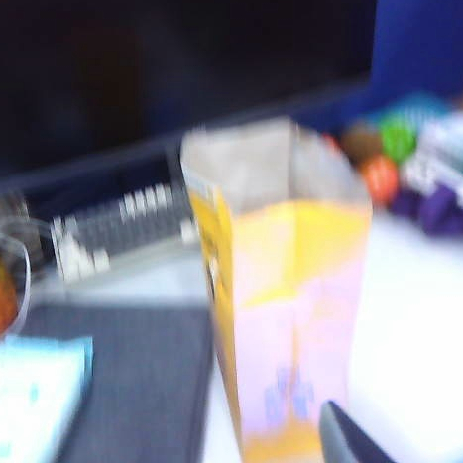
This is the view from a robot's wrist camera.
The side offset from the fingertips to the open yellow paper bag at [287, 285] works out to 77 mm right.
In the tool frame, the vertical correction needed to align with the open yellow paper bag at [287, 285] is 117 mm down.
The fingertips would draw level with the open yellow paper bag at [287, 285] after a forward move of 202 mm.
